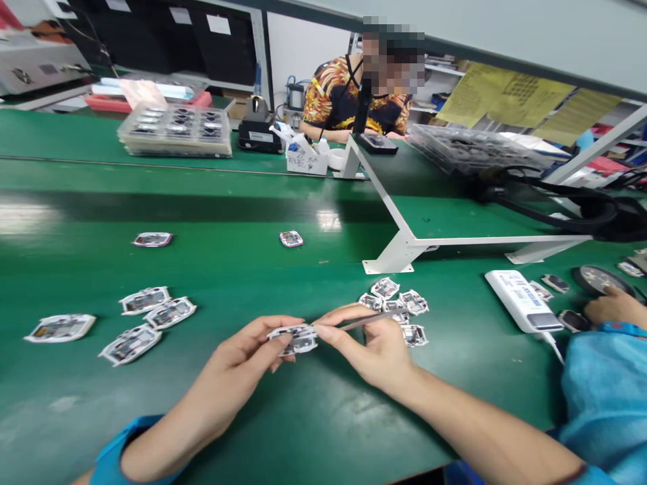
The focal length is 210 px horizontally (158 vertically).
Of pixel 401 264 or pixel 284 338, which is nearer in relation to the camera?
pixel 284 338

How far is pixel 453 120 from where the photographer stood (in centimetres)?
50.5

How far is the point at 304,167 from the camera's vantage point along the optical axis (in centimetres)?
61.8

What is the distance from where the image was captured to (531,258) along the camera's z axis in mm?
444

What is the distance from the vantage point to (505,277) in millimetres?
379

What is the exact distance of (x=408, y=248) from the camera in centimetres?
30.5

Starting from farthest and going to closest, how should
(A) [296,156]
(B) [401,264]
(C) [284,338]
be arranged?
1. (A) [296,156]
2. (B) [401,264]
3. (C) [284,338]

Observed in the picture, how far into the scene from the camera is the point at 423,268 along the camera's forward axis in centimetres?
42.3

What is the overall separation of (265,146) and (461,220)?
0.633 m

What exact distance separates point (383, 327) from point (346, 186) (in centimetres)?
54.0

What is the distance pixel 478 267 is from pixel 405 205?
0.270 metres

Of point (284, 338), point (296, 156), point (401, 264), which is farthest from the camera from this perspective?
point (296, 156)

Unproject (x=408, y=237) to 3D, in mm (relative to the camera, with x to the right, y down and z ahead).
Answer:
(121, -8, 290)

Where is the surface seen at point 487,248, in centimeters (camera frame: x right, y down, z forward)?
(39.9, 2.0, 47.6)

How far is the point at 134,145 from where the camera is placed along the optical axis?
576mm

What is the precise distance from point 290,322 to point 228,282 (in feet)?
0.531

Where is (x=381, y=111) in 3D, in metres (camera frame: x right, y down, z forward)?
(0.252, -0.749, 0.895)

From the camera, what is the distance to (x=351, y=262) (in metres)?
0.411

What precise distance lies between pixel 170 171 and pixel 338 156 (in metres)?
0.438

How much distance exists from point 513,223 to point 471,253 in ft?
0.514

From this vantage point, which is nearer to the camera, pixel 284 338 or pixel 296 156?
pixel 284 338

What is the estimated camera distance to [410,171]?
45.3 cm
